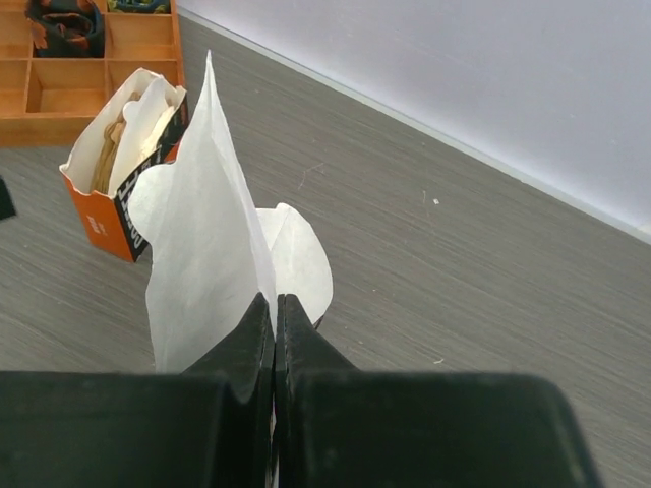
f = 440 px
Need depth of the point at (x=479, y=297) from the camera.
Close to 0.539 m.
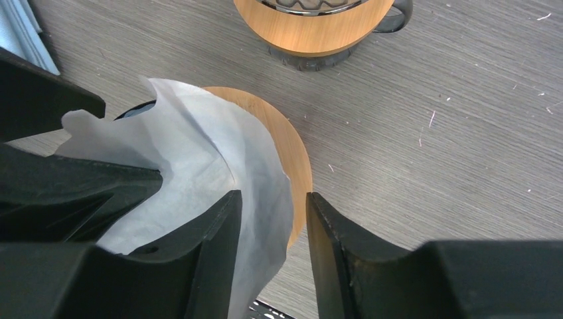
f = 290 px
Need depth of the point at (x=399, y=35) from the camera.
Close to 0.289 m.
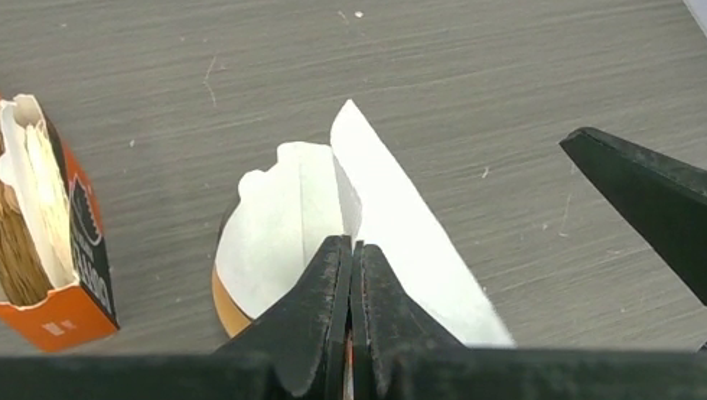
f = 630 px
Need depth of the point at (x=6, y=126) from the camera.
Close to 0.359 m.
